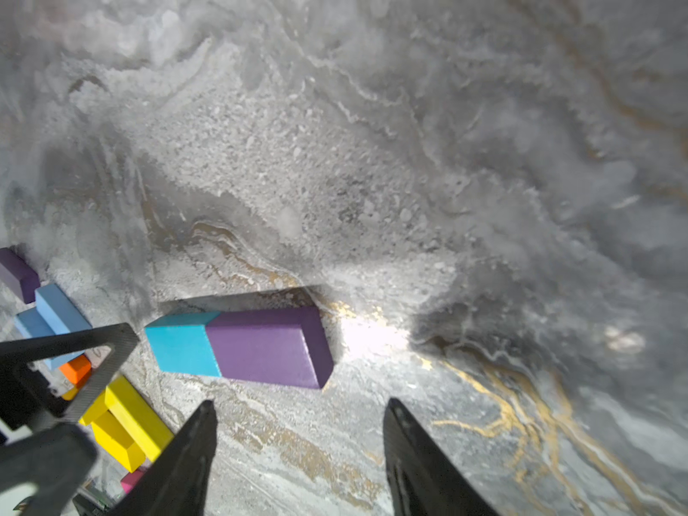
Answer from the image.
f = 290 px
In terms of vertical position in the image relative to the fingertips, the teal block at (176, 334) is further up.
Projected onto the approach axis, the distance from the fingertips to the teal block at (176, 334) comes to 0.061 metres.
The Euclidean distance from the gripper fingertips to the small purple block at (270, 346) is 0.037 metres.
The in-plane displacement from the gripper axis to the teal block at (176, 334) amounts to 0.071 metres to the left and 0.021 metres down.
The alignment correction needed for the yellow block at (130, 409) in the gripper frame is 0.144 metres to the left and 0.127 metres down.
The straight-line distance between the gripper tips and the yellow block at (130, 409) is 0.214 metres.
